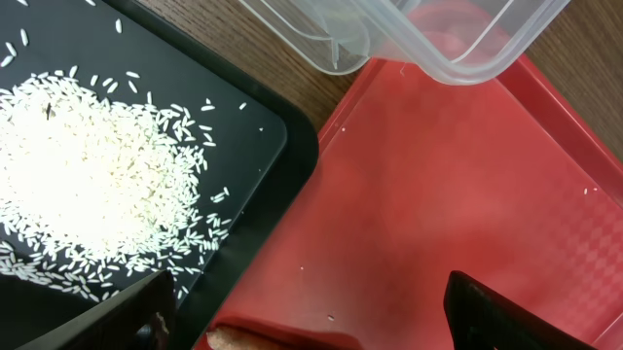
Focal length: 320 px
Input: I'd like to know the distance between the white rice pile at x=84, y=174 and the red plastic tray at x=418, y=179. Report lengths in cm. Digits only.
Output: 20.7
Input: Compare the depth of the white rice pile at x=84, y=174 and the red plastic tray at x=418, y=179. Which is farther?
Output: red plastic tray
